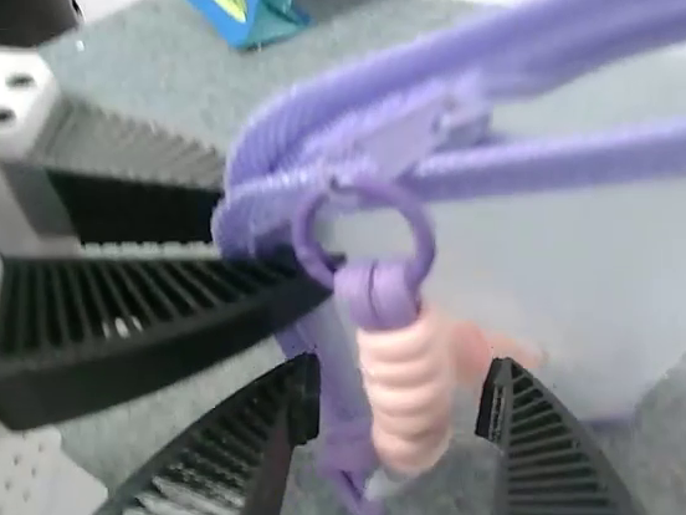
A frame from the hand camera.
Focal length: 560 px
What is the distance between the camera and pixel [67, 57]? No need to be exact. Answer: 59 cm.
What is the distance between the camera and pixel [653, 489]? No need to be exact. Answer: 24 cm.
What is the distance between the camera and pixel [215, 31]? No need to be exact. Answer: 59 cm.
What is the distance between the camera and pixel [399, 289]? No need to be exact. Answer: 11 cm.
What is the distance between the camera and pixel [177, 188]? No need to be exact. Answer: 11 cm.
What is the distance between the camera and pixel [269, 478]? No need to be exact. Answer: 9 cm.
